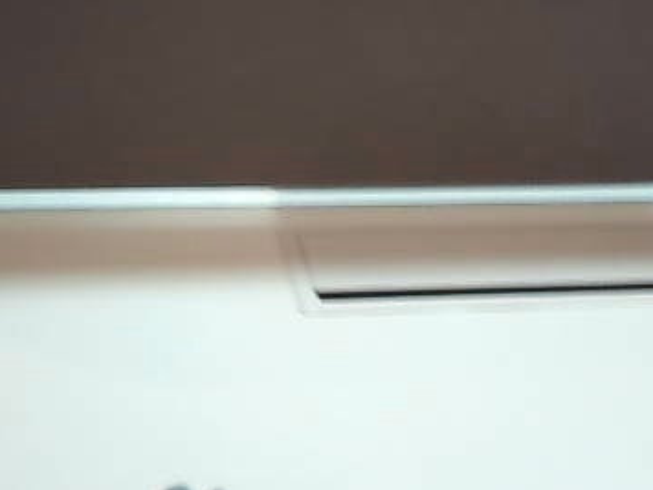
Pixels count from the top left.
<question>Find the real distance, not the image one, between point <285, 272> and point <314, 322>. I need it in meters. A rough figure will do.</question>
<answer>~0.06 meters</answer>
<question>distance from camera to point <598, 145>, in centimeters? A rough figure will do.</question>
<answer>~69 centimeters</answer>
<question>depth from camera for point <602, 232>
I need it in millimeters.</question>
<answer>~679 millimeters</answer>
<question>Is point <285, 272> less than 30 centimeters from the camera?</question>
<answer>No</answer>
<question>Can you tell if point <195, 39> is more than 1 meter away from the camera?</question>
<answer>No</answer>
